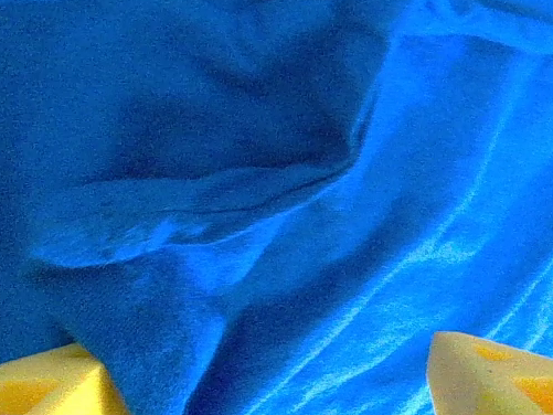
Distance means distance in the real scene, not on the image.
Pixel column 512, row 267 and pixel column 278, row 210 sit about five inches from each other.
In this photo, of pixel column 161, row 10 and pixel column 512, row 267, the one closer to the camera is pixel column 161, row 10.
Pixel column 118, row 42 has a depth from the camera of three inches.
